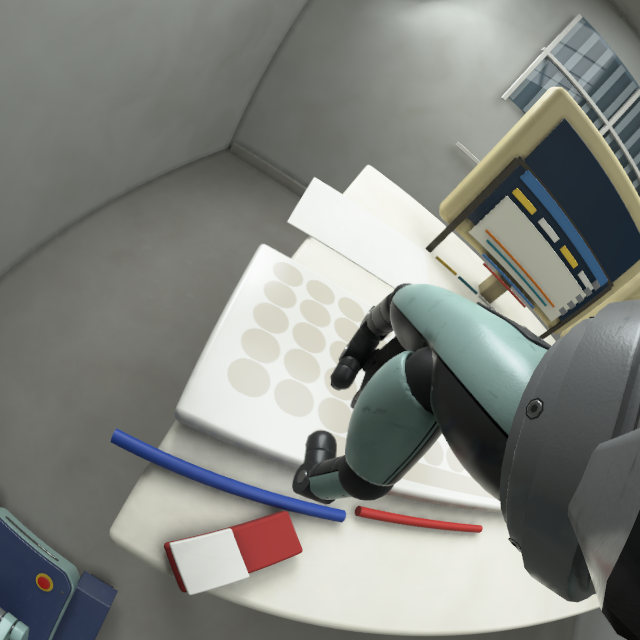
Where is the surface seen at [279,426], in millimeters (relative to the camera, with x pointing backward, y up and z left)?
(-317, -114, 43)

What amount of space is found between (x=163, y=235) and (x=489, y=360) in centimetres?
156.0

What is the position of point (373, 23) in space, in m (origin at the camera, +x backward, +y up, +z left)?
(-1.269, 1.813, -0.327)

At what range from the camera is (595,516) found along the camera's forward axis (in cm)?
1.4

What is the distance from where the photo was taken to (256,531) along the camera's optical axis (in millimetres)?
246

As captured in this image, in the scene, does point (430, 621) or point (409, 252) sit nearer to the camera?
point (430, 621)

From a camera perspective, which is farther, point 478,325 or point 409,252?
point 409,252

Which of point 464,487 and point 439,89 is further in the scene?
point 439,89

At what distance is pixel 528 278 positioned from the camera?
0.81m

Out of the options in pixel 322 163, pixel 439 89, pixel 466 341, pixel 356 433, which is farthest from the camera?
pixel 322 163

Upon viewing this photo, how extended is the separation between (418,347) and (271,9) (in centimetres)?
203.0

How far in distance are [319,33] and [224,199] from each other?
1.28 meters

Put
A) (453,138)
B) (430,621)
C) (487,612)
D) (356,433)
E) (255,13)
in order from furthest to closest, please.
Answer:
(453,138) → (255,13) → (487,612) → (430,621) → (356,433)

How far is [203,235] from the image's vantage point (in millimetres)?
1477

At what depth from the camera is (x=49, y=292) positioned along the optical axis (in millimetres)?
883

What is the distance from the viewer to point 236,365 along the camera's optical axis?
332mm

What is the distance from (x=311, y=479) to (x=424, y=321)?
81 millimetres

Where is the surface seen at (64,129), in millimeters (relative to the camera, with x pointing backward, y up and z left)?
(-695, 682, 915)

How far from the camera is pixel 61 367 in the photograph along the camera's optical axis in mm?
795

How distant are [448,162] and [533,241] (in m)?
1.30

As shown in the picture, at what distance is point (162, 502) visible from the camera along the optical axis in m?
0.23

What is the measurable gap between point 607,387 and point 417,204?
1.24 meters

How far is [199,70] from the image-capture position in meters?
1.13
